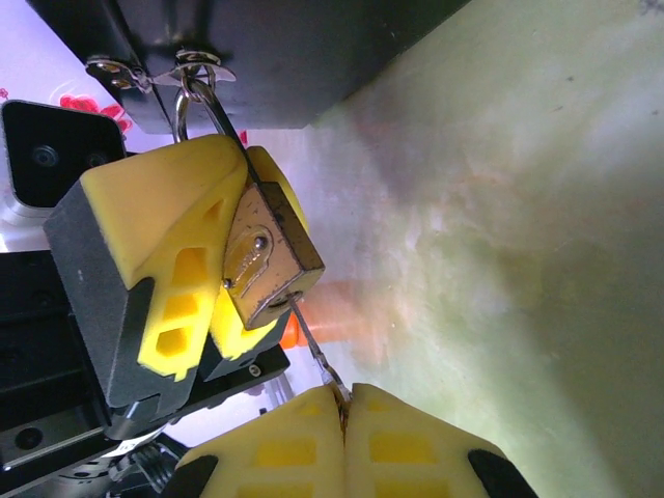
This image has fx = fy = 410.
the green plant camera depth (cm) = green plant not visible
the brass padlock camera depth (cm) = 9
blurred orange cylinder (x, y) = column 334, row 316
